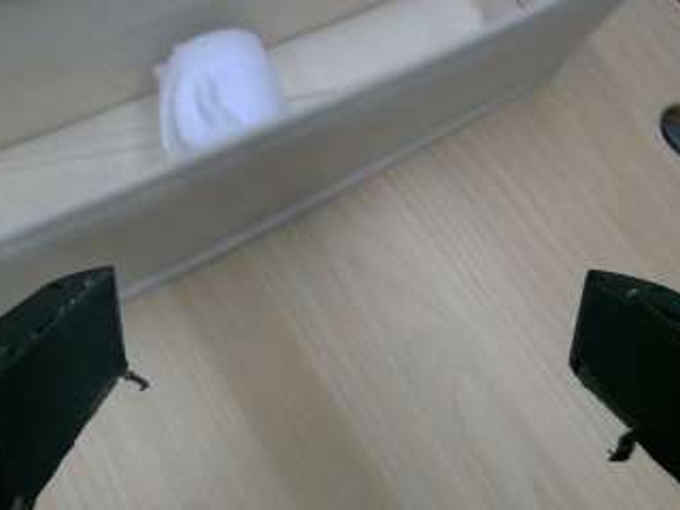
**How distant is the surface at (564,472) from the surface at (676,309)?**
Around 23.3 cm.

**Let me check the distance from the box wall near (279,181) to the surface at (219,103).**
About 5.5 cm apart.

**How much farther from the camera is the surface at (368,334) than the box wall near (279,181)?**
4.4 cm more distance.

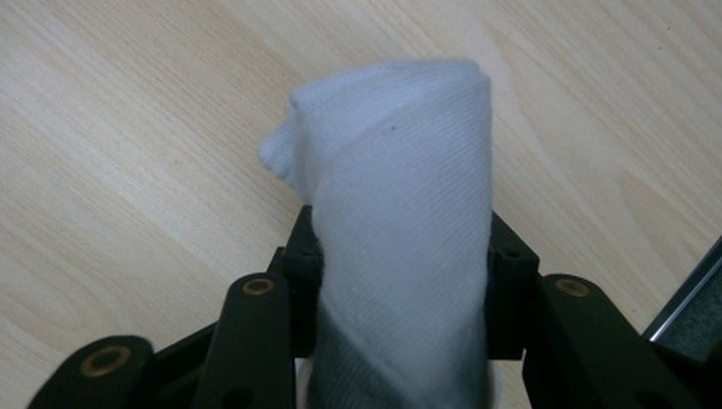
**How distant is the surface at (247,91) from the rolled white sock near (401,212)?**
Around 9.7 cm.

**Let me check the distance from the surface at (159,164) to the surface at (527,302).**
About 13.3 cm apart.

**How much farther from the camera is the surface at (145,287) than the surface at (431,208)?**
6.7 cm more distance.

